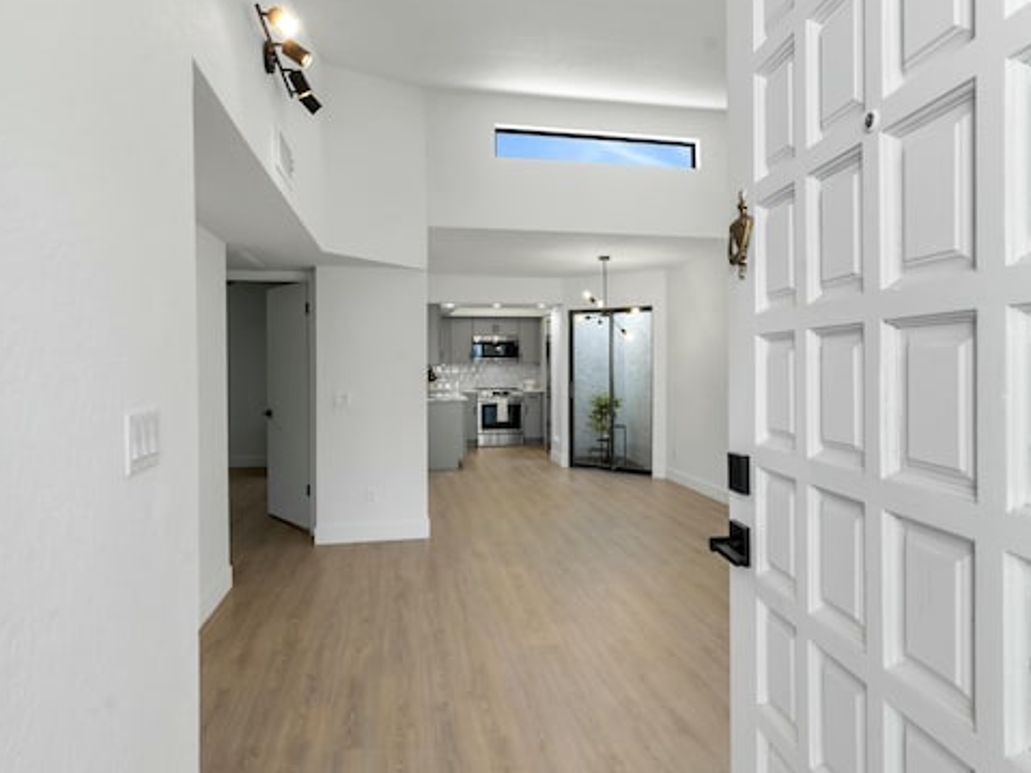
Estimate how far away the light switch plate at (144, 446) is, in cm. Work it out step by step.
Edges: (141, 410), (142, 471)
True size ≈ 12.7 cm
Size in the image = √((142 - 141)² + (471 - 410)²) = 61 px
Focal length ≈ 660 px
Depth = focal length × true size / size in the image = 660 × 12.7 / 61 = 137.4 cm
